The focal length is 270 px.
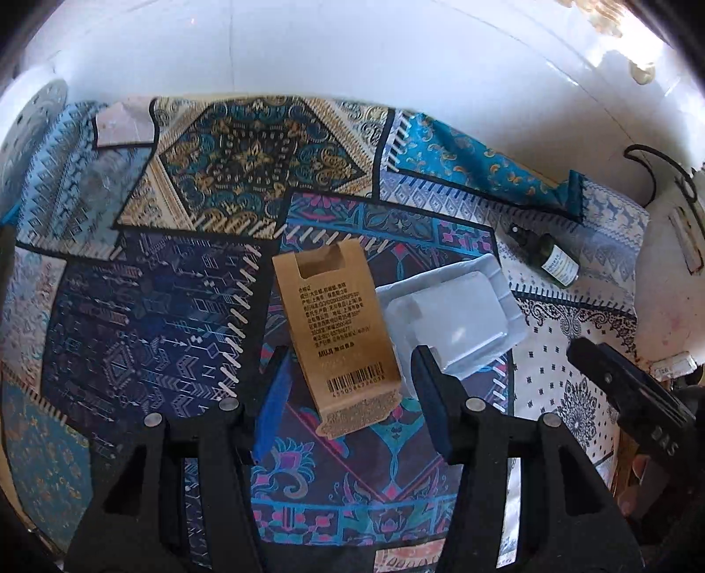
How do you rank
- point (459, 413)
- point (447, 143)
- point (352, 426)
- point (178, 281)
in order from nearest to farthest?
point (459, 413) → point (352, 426) → point (178, 281) → point (447, 143)

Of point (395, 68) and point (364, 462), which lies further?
point (395, 68)

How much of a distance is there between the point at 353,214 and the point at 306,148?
0.084m

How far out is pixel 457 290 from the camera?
175mm

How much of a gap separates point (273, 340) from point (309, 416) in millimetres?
53

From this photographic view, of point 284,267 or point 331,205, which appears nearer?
point 284,267

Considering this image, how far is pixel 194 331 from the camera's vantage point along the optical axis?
0.156m

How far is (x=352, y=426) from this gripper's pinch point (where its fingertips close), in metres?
0.041

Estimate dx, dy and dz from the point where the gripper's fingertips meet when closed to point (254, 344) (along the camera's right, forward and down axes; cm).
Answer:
(-6.3, 3.2, 0.3)

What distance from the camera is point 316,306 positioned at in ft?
0.356

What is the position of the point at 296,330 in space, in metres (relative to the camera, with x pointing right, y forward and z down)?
(-0.022, 0.105, 0.018)

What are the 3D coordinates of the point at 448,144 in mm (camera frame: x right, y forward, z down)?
(91, 225, -134)

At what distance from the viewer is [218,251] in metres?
0.180

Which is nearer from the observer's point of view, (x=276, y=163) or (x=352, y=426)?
(x=352, y=426)

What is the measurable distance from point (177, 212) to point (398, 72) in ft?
0.719

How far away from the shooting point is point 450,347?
158 mm

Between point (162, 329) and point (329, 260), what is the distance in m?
0.132

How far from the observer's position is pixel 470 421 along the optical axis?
70mm

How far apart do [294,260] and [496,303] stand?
15.2 cm

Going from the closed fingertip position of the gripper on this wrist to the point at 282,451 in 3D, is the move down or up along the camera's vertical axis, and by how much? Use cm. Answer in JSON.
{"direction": "down", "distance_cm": 6.7}

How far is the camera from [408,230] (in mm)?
220

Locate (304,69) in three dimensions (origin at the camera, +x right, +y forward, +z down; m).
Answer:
(-0.042, 0.176, -0.184)

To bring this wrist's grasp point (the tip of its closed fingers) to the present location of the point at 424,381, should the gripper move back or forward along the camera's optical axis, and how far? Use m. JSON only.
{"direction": "back", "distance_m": 0.033}

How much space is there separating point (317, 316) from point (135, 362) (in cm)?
14.5

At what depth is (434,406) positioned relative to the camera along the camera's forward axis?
84 mm

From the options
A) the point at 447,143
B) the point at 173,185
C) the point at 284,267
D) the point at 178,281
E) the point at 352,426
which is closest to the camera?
the point at 284,267

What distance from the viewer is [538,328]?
0.695 feet
